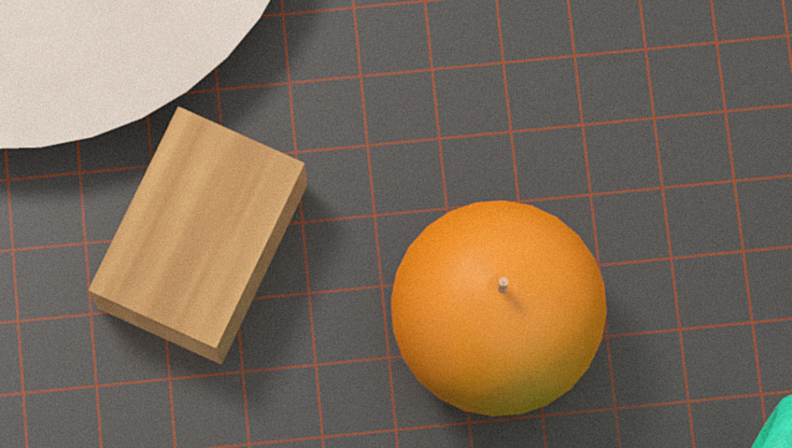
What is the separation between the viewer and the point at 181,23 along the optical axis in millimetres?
844

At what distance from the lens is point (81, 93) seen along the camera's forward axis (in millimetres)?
837

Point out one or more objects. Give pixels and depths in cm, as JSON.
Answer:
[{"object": "block", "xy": [199, 235], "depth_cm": 81.6}]

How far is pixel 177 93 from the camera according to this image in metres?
0.83

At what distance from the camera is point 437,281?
2.589 ft

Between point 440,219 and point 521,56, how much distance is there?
7.3 centimetres

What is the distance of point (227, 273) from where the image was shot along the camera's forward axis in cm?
81.3

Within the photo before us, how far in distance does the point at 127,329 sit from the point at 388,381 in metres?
0.08

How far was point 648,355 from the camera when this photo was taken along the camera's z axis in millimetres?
837

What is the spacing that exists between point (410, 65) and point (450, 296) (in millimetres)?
96

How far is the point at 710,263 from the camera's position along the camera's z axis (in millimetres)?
842

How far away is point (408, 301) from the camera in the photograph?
0.80 metres

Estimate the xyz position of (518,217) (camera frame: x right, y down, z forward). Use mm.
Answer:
(34, -2, 797)

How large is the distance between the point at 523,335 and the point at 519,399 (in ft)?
0.07

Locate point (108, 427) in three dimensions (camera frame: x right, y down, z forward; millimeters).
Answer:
(-82, 58, 832)

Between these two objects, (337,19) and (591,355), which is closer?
(591,355)
